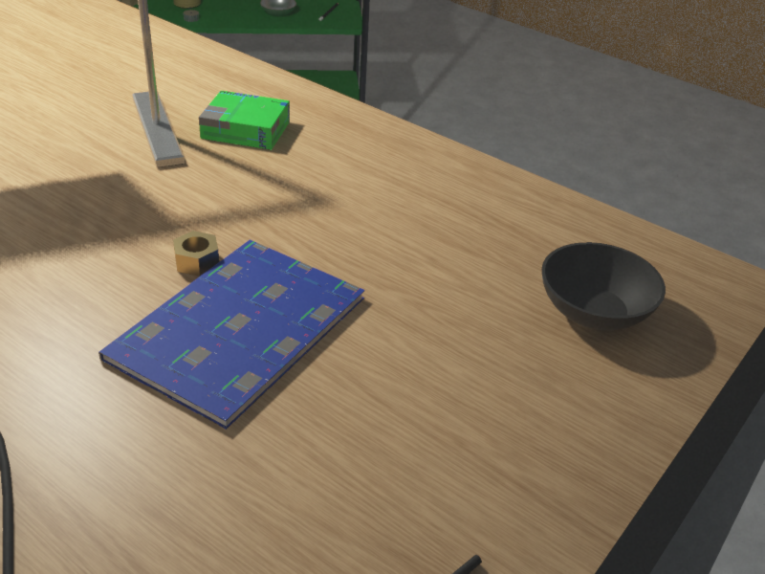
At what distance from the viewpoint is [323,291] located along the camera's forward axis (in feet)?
2.576

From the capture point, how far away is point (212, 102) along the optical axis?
3.316 feet

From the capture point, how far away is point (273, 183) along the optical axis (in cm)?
93.8

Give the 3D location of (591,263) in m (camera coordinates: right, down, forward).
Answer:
(0.194, -0.022, 0.823)

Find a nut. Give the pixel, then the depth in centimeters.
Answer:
[196,253], 80.1 centimeters

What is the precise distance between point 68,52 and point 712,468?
991 millimetres

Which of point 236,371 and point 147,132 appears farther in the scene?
point 147,132

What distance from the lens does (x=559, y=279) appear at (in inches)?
31.94

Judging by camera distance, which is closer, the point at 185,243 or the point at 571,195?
the point at 185,243

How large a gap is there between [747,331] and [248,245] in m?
0.459

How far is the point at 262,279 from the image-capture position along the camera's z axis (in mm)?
793

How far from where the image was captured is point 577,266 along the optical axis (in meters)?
0.821

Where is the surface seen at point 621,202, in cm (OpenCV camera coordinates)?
(68.7, -24.4, 256.0)

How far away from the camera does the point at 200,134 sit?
3.273 feet

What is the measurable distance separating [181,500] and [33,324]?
233 mm

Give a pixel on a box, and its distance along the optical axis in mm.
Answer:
(245,120), 983 mm

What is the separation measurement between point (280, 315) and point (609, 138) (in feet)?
7.578

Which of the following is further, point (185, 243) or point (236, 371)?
point (185, 243)

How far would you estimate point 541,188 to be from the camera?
37.71 inches
